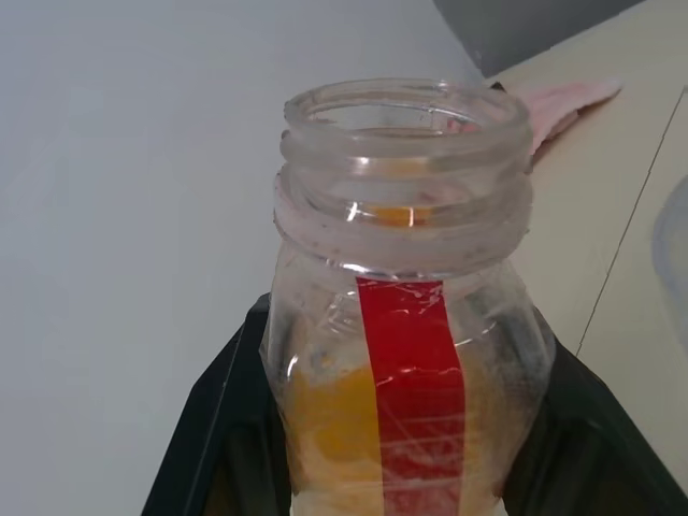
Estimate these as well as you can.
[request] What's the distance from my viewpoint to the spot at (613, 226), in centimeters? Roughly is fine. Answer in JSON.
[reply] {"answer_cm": 32}
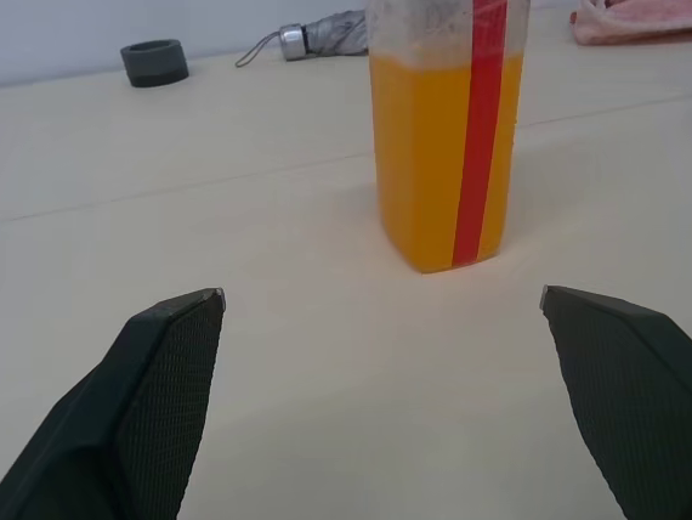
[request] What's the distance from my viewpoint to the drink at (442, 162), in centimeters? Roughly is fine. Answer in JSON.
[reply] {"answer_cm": 17}
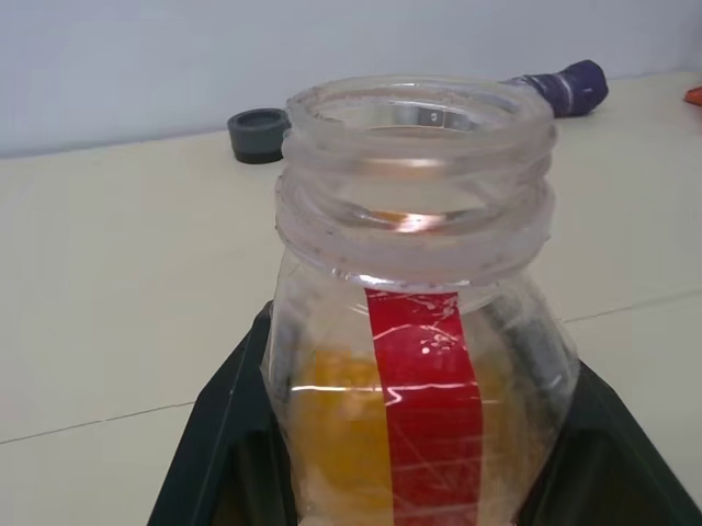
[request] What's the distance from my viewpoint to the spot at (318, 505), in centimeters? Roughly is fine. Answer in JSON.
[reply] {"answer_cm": 7}
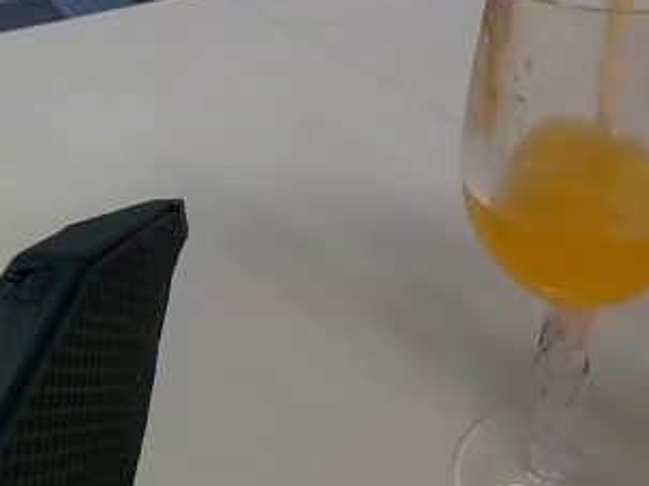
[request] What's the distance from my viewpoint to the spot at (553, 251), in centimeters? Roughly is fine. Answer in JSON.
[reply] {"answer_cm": 21}
